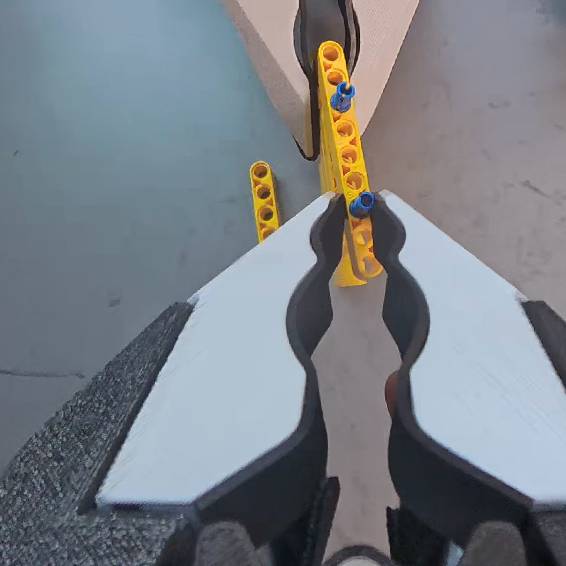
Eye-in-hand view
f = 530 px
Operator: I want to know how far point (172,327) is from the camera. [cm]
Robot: 9.3
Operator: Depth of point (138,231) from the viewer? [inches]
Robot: 8.0
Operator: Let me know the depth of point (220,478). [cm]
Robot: 6.9
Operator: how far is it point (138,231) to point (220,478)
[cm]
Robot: 14.8
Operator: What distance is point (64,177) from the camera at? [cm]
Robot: 21.3
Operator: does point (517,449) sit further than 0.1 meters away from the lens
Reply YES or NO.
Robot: NO
